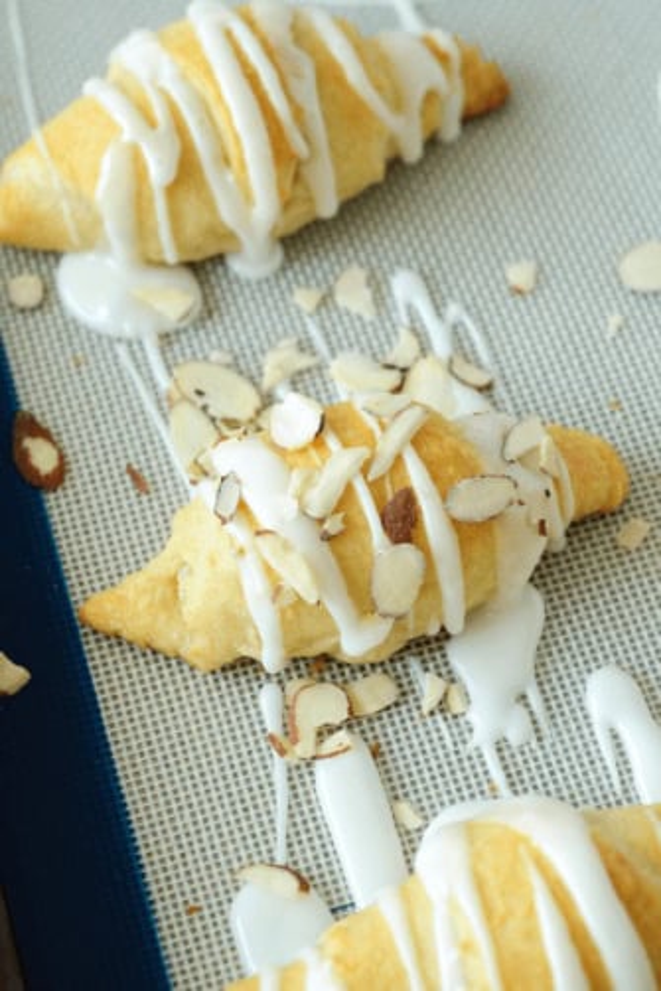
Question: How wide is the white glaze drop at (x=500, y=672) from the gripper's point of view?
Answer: 0.016 meters

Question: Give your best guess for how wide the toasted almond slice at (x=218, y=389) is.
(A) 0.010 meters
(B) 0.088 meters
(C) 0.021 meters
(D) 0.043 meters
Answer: (A) 0.010 meters

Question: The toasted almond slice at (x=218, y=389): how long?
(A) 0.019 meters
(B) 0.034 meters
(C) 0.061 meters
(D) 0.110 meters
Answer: (A) 0.019 meters

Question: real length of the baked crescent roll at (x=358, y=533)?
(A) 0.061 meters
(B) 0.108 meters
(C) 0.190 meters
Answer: (B) 0.108 meters

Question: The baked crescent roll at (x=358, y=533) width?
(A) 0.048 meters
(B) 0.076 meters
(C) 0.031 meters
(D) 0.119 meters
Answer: (A) 0.048 meters

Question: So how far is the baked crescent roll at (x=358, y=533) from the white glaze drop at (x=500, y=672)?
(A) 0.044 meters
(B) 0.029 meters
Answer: (A) 0.044 meters

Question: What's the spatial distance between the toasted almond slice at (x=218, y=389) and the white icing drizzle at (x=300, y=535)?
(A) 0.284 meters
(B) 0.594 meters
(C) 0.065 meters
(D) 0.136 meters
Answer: (C) 0.065 meters

